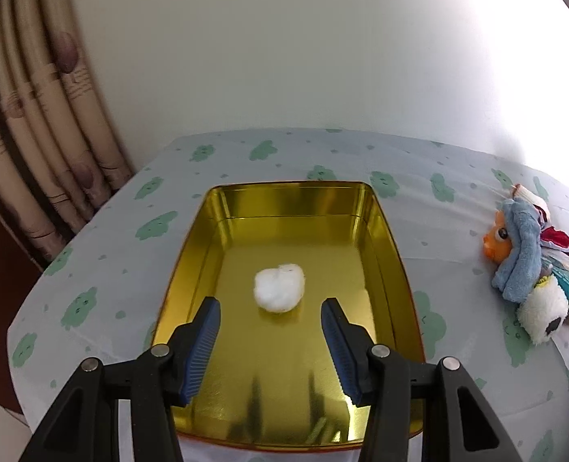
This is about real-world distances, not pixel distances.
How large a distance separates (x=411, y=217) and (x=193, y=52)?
50.1cm

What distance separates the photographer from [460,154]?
1.234ft

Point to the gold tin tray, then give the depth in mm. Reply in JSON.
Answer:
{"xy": [193, 264], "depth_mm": 215}

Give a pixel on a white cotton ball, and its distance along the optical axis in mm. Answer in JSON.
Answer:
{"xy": [279, 288], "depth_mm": 189}

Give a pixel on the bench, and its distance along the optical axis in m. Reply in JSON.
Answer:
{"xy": [315, 150], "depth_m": 0.407}

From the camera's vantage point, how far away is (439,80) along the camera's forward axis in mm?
321

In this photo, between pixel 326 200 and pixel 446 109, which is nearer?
pixel 326 200

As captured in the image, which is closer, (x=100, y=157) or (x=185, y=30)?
(x=185, y=30)

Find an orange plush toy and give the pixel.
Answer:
[497, 242]

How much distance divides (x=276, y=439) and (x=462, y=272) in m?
0.238

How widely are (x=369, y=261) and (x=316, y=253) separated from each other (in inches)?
2.16

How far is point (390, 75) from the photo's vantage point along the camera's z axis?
349 mm

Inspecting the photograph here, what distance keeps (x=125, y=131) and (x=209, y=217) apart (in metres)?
0.571

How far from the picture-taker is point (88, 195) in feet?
1.829

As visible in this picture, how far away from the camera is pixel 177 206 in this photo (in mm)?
336

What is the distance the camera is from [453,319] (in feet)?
0.598

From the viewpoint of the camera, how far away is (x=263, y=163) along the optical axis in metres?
0.395

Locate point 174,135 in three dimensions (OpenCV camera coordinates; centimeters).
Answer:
(-27.7, -24.6, 55.6)

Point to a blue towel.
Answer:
(522, 264)

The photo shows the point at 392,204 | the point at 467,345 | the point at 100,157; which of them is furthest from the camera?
the point at 100,157

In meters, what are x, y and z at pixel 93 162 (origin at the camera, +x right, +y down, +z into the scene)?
(-0.545, -0.202, 0.544)

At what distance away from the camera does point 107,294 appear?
0.736 ft

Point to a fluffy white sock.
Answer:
(546,313)
